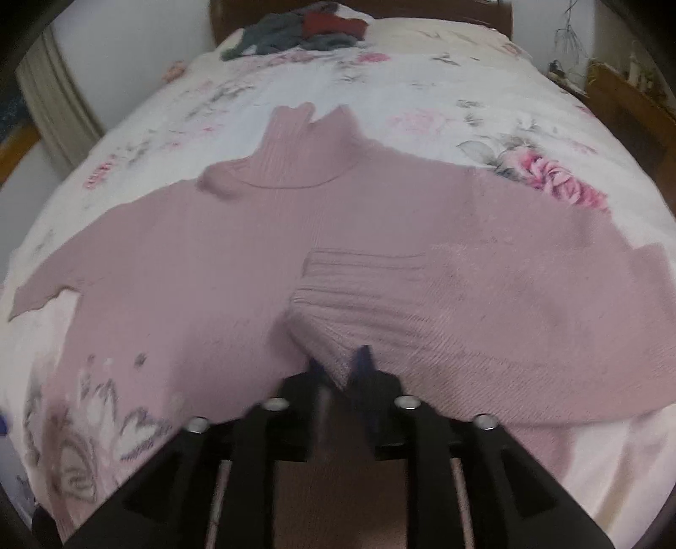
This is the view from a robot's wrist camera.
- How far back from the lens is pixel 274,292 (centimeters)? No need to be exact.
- 15 centimeters, roughly.
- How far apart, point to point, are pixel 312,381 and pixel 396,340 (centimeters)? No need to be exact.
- 5 centimeters
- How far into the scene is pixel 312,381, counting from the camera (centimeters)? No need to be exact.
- Pixel 312,381 sits about 9 centimeters away.
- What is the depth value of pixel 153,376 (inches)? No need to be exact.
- That's 5 inches.
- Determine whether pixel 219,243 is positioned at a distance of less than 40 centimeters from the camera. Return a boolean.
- True
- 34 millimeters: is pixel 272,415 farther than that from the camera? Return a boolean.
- True
